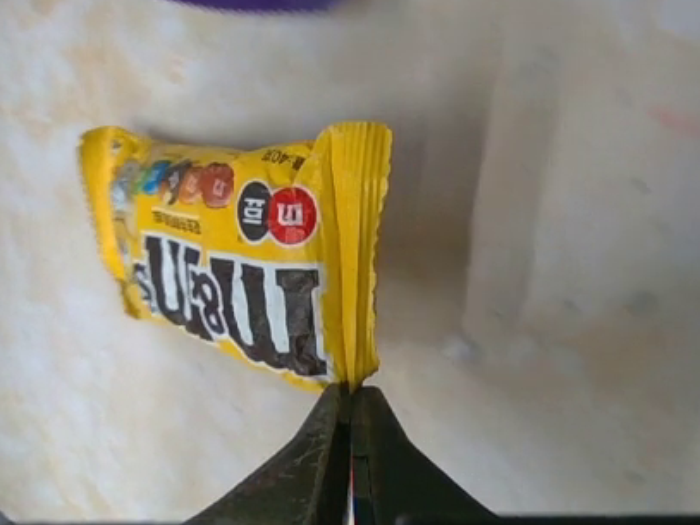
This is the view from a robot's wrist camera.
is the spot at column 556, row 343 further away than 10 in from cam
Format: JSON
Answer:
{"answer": false}
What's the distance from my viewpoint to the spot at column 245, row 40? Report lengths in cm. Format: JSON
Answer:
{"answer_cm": 19.2}
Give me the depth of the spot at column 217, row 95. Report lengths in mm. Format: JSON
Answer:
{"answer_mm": 201}
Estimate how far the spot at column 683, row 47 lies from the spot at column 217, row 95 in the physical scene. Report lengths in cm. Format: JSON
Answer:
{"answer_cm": 12.6}
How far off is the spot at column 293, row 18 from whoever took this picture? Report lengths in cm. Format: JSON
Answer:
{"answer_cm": 18.1}
